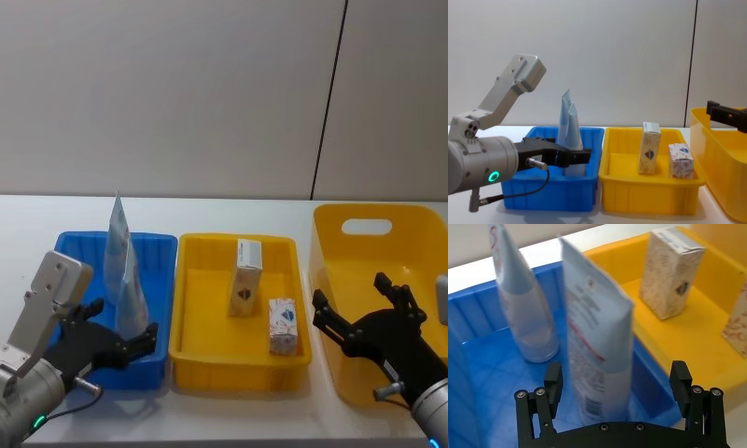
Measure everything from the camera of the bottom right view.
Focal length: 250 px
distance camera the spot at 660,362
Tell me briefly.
Looks like 0.213 meters.
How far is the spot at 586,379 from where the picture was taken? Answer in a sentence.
I'd estimate 0.177 meters.
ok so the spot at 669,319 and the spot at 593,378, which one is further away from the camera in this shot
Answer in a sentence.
I'd go with the spot at 669,319.
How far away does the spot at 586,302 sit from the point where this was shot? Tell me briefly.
0.140 meters from the camera.
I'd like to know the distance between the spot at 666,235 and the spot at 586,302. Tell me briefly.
About 0.205 meters, straight-line.
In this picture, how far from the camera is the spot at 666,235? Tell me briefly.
Roughly 0.296 meters.
